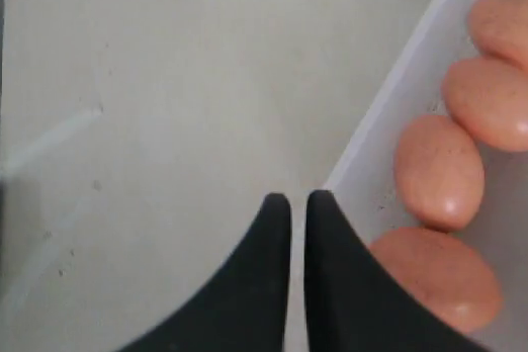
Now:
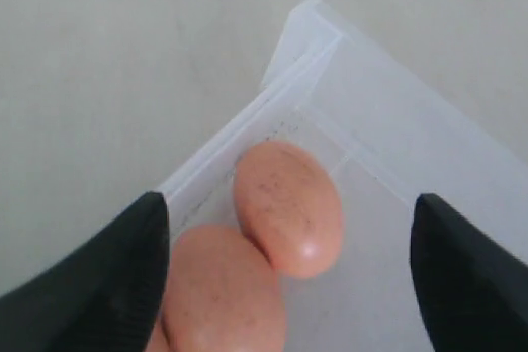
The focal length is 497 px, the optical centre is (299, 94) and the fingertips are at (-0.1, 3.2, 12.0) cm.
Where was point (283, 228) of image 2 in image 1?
[515, 39]
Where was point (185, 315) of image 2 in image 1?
[465, 106]
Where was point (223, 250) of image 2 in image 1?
[476, 68]
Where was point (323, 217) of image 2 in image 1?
out of view
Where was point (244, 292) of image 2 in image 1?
[500, 82]
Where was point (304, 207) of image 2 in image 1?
[523, 19]
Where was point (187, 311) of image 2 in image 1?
[465, 103]
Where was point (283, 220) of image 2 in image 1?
[511, 34]
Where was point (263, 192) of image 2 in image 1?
[488, 24]
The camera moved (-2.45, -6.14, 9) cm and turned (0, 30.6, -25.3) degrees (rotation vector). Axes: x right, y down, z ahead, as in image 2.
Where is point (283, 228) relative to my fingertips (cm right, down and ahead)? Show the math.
Match in image 1: (515, 39)
Lens distortion: small
With the camera's turn undone = (515, 39) rotated by (0, -30.6, 25.3) degrees = (247, 77)
Shift in y = 77 - 228 = -151 px
Pixels from centre = 77 - 94 = -17 px
Depth = (focal length * move down - pixels from centre * move ahead) / shift = (497 * (-6.14) - (-17) * 9) / (-151) = (-3051.58 - (-153)) / (-151) = -2898.58 / (-151) = 19.2 cm
Right of the camera = (x - centre x) * depth / focal length = (283 - 299) * 19.2 / 497 = -0.6 cm
Down from the camera = (y - centre y) * depth / focal length = (228 - 94) * 19.2 / 497 = 5.2 cm
From the fingertips = (right, down, depth) - fingertips = (-0.6, 5.2, 19.2) - (-0.1, 3.2, 12.0) = (-0.5, 2.0, 7.2) cm
Would closing now pinch that exact spot? no
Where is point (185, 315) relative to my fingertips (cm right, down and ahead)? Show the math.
Match in image 1: (465, 106)
Lens distortion: small
With the camera's turn undone = (465, 106) rotated by (0, -30.6, 25.3) degrees = (180, 116)
Shift in y = 116 - 315 = -199 px
Pixels from centre = 116 - 94 = 22 px
Depth = (focal length * move down - pixels from centre * move ahead) / shift = (497 * (-6.14) - 22 * 9) / (-199) = (-3051.58 - 198) / (-199) = -3249.58 / (-199) = 16.3 cm
Right of the camera = (x - centre x) * depth / focal length = (185 - 299) * 16.3 / 497 = -3.7 cm
Down from the camera = (y - centre y) * depth / focal length = (315 - 94) * 16.3 / 497 = 7.2 cm
From the fingertips = (right, down, depth) - fingertips = (-3.7, 7.2, 16.3) - (-0.1, 3.2, 12.0) = (-3.6, 4.0, 4.3) cm
Would closing now pinch that exact spot? no
